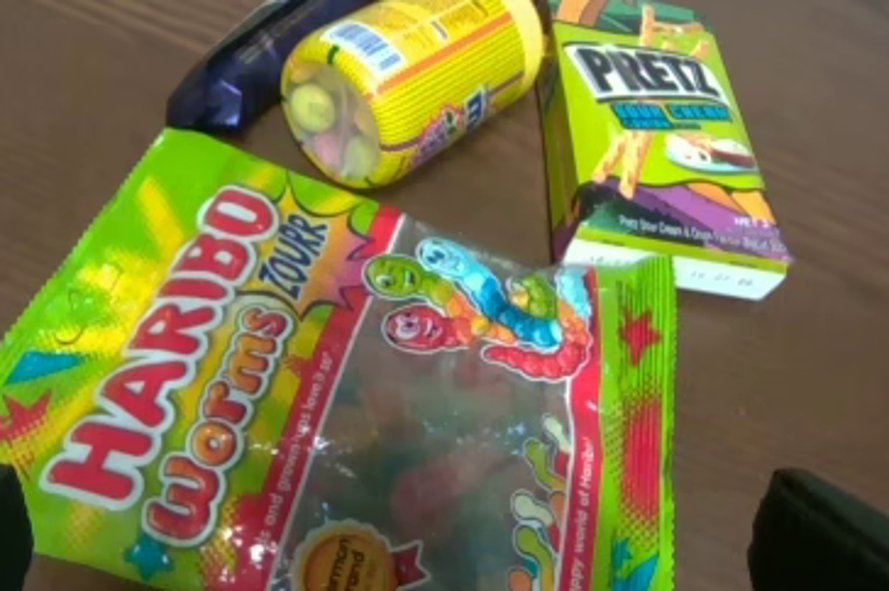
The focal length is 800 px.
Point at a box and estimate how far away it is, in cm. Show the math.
Position in the image: (653, 159)
Opposite edges: (544, 151), (746, 134)
Span in pixels = √((746 - 544)² + (151 - 134)²) = 203 px
Real span ≈ 7.7 cm
Distance from the camera = focal length × real span / span in pixels = 800 × 7.7 / 203 = 30.3 cm
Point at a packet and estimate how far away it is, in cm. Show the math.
Position in the image: (326, 416)
Opposite edges: (16, 322), (669, 499)
Span in pixels = √((669 - 16)² + (499 - 322)²) = 677 px
Real span ≈ 18.4 cm
Distance from the camera = focal length × real span / span in pixels = 800 × 18.4 / 677 = 21.7 cm
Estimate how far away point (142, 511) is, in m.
0.19
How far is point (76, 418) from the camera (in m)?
0.20
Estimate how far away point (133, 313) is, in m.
0.23
